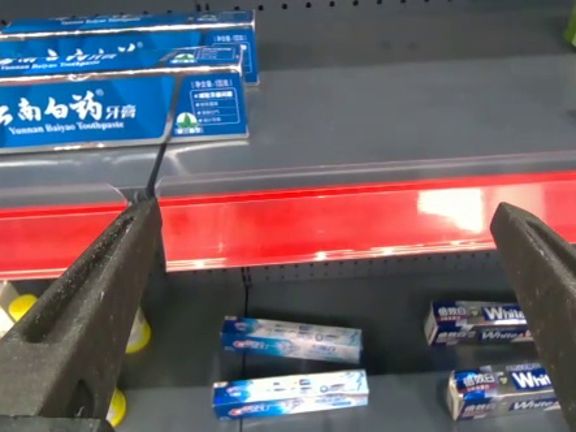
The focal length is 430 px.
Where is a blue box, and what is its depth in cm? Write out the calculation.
Position in the image: (103, 99)
Edge pixels: (77, 55), (82, 146)
Size in pixels = √((82 - 77)² + (146 - 55)²) = 91 px
True size ≈ 5.3 cm
Depth = focal length × true size / size in pixels = 430 × 5.3 / 91 = 25.0 cm
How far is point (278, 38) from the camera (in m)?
0.398
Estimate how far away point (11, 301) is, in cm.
56.0
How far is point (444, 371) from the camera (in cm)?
59.5
